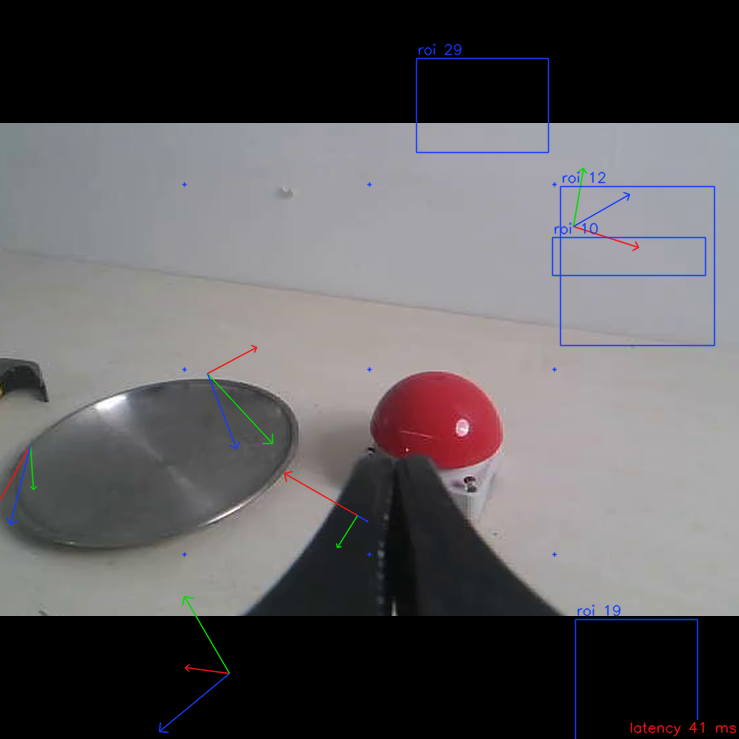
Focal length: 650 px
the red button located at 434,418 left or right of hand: right
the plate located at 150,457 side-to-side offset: 0.179 meters left
